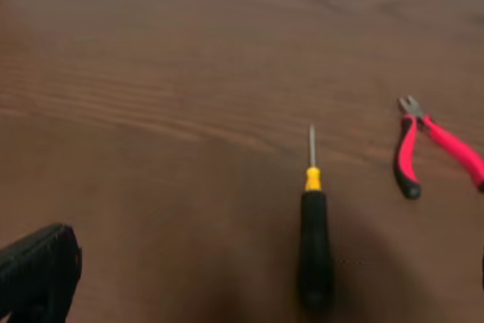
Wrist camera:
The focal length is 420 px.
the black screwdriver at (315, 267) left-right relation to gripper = right
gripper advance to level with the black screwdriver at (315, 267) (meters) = 0.112
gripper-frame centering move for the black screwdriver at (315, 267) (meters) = right by 0.020; down by 0.129
